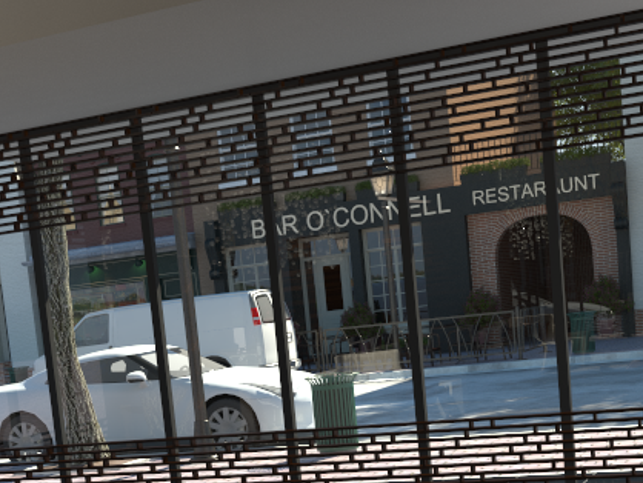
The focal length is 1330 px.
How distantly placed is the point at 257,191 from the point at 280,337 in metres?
0.92

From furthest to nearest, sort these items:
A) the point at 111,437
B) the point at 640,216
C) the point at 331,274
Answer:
the point at 111,437, the point at 331,274, the point at 640,216

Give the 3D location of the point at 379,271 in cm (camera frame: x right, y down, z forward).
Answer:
(35, 19, 825)

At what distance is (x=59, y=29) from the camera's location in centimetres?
636

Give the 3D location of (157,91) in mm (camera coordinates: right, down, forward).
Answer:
(-992, -878, 8261)

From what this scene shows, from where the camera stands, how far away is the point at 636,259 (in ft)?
25.3

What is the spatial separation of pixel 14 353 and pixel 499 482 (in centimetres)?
352

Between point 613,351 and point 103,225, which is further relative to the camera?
point 103,225

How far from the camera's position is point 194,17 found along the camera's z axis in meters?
6.42

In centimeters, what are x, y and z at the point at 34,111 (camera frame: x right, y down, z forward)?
(-178, -79, 840)

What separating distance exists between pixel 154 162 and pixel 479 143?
6.95 ft

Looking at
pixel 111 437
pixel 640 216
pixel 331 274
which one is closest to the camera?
pixel 640 216

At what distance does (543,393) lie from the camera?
310 inches

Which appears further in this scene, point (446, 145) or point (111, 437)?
point (111, 437)

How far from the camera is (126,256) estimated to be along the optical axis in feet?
29.1

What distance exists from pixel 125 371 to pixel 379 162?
7.20 ft

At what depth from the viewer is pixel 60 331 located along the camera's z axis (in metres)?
9.06

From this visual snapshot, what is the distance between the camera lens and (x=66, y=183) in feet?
29.3

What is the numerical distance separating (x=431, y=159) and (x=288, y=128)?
95 cm

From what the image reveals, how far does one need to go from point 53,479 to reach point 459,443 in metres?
2.89

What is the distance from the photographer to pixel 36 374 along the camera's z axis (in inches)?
359

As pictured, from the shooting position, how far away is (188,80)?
26.4 ft

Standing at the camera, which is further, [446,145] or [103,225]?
[103,225]
